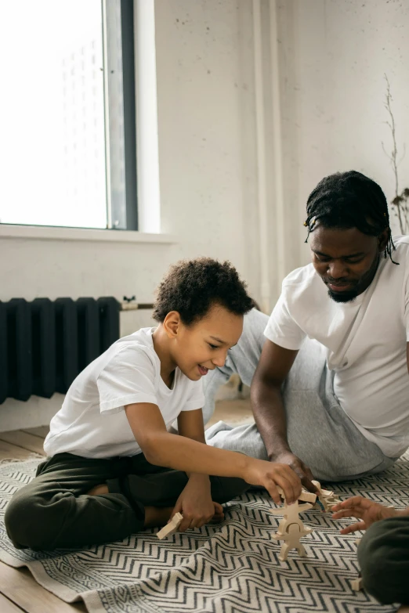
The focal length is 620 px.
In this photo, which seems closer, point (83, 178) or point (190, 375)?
point (190, 375)

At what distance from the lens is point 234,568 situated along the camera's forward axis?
43.6 inches

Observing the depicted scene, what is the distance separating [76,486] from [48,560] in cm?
16

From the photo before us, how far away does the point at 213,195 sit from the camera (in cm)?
303

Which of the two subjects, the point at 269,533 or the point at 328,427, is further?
the point at 328,427

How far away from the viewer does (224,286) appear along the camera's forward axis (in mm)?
1270

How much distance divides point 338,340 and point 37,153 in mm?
1693

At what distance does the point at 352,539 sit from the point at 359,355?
1.53ft

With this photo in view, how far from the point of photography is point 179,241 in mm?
2906

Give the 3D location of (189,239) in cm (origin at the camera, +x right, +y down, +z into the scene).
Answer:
(-7, -32, 296)

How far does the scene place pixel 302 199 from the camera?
3.29 meters

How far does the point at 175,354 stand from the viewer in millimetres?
1308

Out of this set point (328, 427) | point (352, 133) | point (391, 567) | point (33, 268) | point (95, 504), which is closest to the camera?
point (391, 567)

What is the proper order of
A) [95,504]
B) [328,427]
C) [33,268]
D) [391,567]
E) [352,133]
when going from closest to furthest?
[391,567] → [95,504] → [328,427] → [33,268] → [352,133]

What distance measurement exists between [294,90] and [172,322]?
91.6 inches

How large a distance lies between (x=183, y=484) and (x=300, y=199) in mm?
2221

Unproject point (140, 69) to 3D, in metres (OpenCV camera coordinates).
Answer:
(-0.30, -1.10, 2.87)

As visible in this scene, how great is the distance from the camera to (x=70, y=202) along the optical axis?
276 centimetres

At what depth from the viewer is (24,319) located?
2359 millimetres

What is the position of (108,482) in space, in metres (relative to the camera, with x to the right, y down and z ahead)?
(-0.20, 0.37, 1.32)

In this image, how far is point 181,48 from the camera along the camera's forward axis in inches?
114

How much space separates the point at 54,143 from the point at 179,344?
1732 mm

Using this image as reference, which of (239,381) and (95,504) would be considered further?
(239,381)
